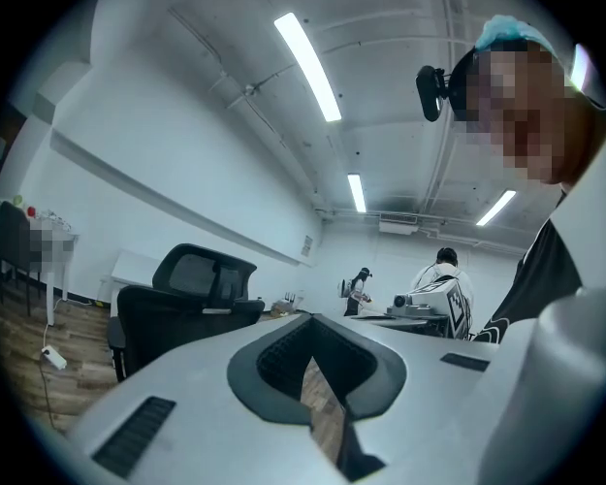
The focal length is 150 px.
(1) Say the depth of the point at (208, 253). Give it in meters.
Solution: roughly 0.38 m
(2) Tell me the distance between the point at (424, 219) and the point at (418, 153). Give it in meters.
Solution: roughly 1.72 m
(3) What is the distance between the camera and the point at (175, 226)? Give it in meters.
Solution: roughly 1.49 m
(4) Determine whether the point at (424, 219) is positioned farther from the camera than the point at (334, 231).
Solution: no
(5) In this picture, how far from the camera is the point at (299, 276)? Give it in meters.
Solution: roughly 3.93 m
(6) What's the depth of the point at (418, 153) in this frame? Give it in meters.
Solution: roughly 1.77 m
